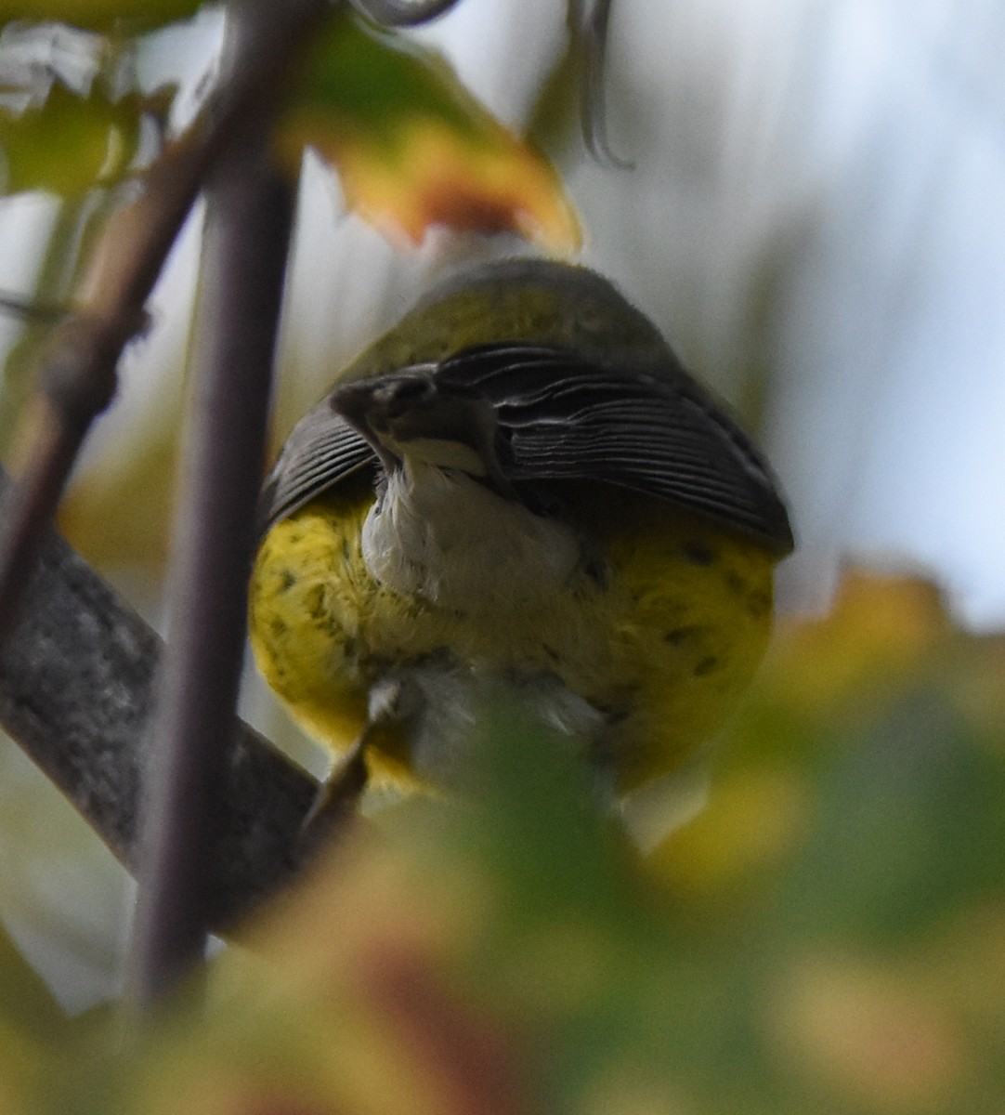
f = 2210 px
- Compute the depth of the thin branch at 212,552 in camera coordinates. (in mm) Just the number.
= 219
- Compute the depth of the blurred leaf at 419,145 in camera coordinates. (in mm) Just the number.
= 240
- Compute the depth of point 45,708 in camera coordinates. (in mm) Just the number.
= 328
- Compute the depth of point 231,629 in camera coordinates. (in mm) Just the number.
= 224
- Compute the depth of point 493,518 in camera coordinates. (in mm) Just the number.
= 351
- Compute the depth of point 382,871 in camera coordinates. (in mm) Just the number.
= 180
